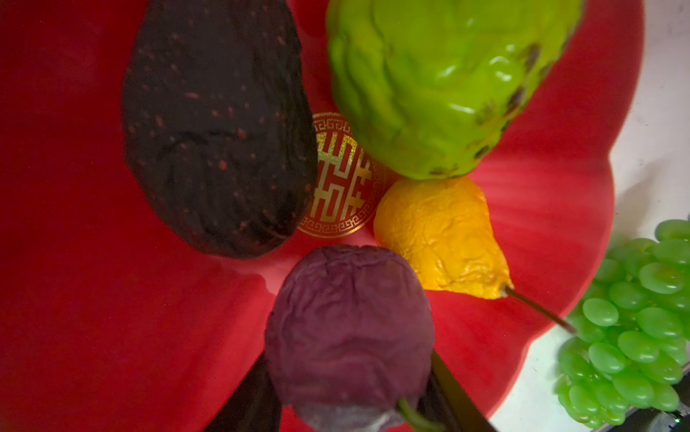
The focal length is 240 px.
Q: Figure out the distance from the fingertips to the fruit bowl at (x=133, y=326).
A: 8.4 centimeters.
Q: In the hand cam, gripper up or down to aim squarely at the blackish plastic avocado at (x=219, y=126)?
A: Up.
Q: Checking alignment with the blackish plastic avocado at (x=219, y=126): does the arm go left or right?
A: Left.
